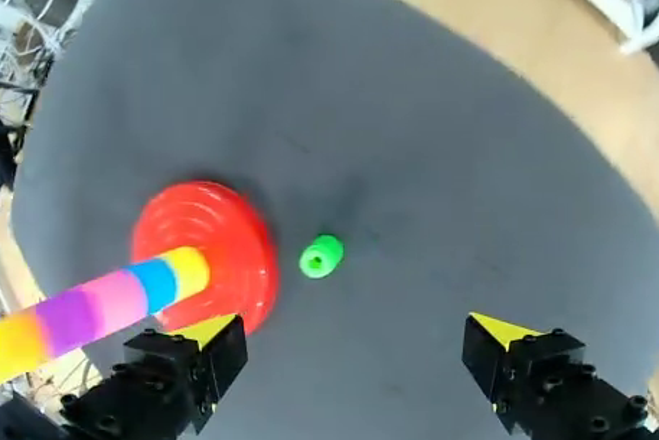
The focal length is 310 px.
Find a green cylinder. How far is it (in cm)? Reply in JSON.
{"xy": [320, 257], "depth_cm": 22.4}
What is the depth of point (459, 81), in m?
0.262
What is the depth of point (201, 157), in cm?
27.9
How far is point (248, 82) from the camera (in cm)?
27.2
